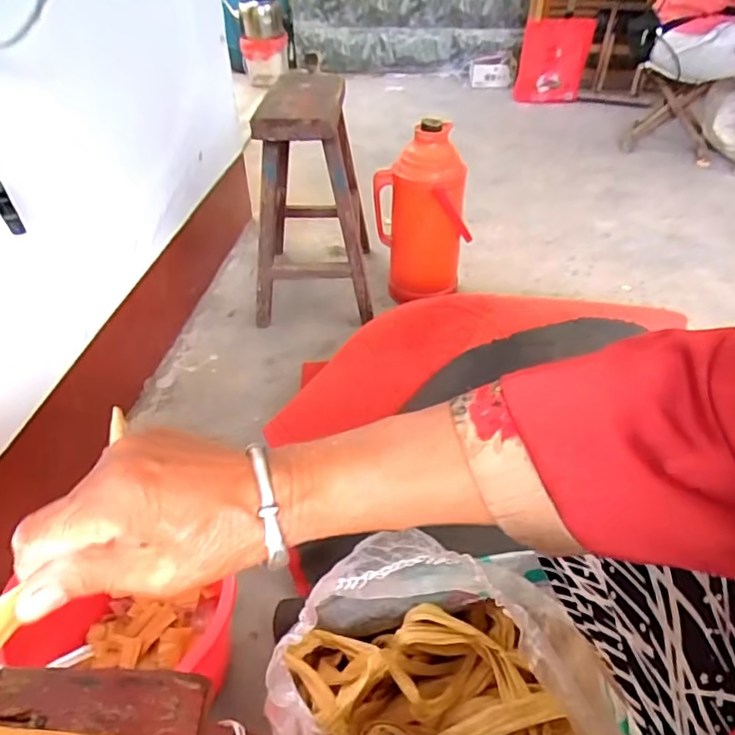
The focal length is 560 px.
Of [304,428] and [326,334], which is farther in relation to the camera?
[326,334]

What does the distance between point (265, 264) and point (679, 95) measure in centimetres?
184.8

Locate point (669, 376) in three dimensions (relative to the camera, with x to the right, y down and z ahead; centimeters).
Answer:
(13.9, 0.4, 25.7)

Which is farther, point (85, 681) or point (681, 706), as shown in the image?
point (681, 706)

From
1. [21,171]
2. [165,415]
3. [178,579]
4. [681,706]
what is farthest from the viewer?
[165,415]

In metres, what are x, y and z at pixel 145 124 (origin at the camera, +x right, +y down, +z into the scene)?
(-0.547, -0.598, 1.372)

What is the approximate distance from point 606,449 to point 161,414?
0.895 meters

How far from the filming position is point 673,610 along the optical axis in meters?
0.341

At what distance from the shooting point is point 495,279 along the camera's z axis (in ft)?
4.473

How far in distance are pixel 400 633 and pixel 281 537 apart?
0.356m

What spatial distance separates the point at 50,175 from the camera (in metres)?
0.804

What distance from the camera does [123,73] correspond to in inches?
49.26

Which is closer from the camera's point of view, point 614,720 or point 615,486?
point 615,486

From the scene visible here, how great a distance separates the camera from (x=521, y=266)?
4.667 ft

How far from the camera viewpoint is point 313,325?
1244 millimetres

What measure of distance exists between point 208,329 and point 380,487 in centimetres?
102.7

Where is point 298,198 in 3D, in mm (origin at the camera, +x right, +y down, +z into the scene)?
(-227, -554, 1825)

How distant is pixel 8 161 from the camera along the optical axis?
76.1 centimetres

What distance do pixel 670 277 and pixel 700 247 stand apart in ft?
0.681

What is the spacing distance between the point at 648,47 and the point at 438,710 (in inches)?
88.98

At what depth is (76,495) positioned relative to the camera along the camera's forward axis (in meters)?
0.229

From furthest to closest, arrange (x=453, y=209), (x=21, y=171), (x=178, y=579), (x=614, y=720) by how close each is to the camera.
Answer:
(x=453, y=209), (x=21, y=171), (x=614, y=720), (x=178, y=579)

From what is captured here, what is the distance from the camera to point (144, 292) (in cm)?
109.3
